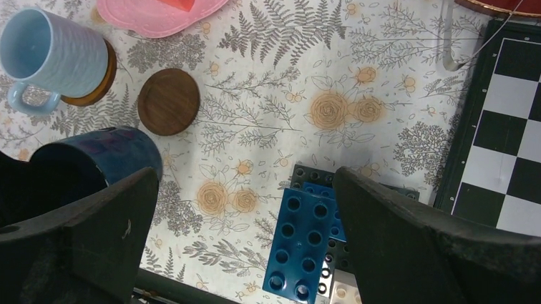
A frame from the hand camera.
Which of the image's two halves, right or left, should you print if you want the light-blue mug in the print?
(A) left
(B) right
A

Does the brown saucer near 169,96 fall inside the right half of the frame?
(A) no
(B) yes
A

